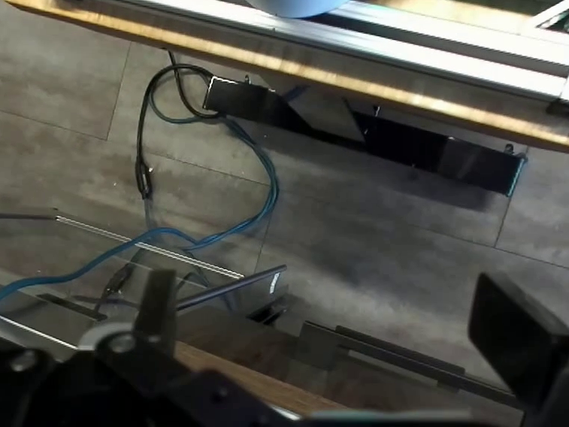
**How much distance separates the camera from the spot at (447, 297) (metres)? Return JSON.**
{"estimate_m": 1.172}

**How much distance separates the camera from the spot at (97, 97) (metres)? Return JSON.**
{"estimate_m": 1.353}

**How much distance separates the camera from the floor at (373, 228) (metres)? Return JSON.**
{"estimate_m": 1.210}

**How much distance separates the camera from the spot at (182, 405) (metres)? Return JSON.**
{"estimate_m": 0.086}

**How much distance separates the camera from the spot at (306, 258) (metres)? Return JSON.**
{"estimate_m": 1.242}

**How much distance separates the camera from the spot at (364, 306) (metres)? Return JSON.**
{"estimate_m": 1.210}

